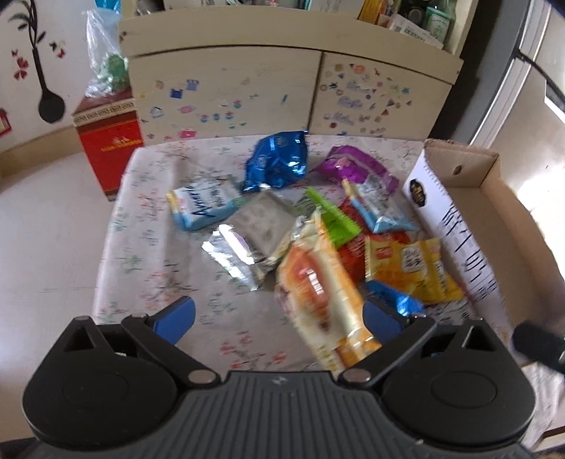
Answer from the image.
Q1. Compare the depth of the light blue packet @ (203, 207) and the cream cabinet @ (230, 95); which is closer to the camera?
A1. The light blue packet

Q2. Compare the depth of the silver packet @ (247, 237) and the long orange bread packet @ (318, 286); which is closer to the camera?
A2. The long orange bread packet

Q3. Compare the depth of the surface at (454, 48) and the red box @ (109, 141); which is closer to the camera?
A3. The surface at (454, 48)

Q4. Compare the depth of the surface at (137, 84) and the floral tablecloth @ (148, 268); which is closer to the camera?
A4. The floral tablecloth @ (148, 268)

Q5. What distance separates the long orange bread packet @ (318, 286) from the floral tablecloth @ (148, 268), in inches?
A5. 6.7 in

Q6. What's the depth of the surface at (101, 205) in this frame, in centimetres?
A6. 62.5 cm

